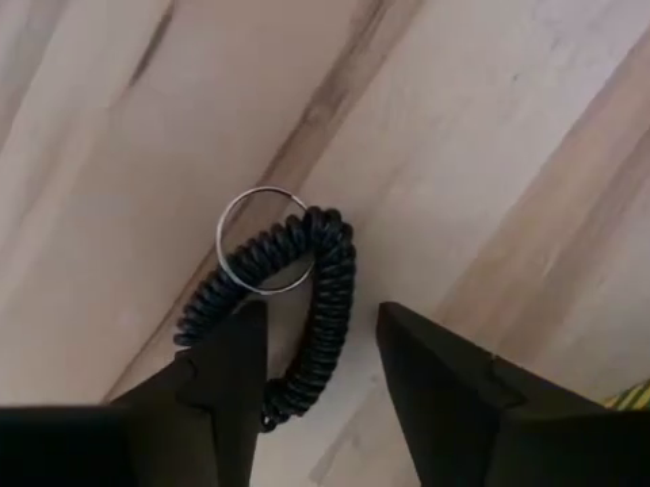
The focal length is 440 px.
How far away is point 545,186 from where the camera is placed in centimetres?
9.8

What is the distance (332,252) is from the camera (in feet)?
0.313

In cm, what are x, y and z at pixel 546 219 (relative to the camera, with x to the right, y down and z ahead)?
(4.8, -0.5, 10.0)

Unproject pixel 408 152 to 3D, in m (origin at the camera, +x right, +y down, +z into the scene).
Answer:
(0.018, -0.020, 0.096)

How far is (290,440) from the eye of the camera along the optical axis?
0.365 feet

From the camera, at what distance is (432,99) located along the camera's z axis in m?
0.094

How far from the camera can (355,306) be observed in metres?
0.104

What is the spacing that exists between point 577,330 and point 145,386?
9.4 cm

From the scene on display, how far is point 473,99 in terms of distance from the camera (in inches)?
3.71

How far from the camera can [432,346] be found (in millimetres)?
80

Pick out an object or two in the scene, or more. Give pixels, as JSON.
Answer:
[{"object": "silver ring", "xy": [218, 240]}]

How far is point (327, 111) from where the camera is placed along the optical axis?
0.095 m

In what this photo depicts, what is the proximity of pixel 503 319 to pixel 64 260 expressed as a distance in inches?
4.14

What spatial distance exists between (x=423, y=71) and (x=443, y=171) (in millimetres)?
21

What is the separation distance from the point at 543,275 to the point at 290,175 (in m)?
0.061
